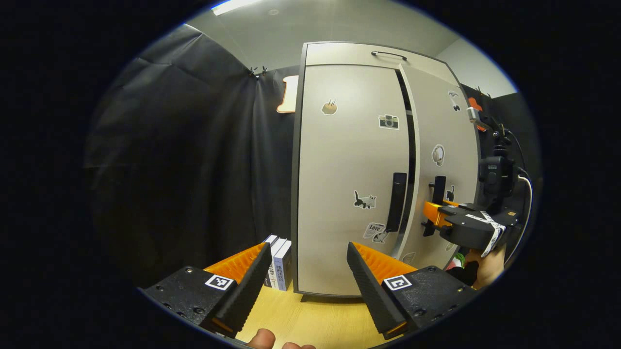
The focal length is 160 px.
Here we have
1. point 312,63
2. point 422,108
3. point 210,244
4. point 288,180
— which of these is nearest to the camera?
point 422,108

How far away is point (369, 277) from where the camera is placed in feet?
0.257

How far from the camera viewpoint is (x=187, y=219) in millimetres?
396

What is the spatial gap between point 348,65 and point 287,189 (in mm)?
650

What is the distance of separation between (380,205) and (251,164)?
26.80 inches

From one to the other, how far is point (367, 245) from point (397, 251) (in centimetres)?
9.2

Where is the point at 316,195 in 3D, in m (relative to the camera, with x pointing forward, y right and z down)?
(0.352, 0.012, 0.047)

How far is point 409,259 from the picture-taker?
30.6 cm

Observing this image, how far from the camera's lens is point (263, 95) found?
2.500 feet

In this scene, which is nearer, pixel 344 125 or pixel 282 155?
pixel 344 125

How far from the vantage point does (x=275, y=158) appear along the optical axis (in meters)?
0.761

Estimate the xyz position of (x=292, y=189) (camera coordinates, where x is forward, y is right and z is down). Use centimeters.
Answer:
(35.9, -4.4, 3.4)

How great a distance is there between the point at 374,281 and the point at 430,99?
0.454 metres

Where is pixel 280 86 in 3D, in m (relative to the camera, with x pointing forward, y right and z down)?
(0.743, -0.177, -0.598)

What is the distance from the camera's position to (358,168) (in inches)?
12.89

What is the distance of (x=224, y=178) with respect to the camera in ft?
1.940

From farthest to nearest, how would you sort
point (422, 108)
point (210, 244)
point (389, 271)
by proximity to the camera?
point (210, 244), point (422, 108), point (389, 271)

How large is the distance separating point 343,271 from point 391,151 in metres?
0.374

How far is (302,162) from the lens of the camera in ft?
1.164

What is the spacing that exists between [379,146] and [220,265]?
35.2cm

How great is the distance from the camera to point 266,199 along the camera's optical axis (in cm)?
77.8

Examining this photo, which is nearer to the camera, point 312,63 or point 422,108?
point 422,108
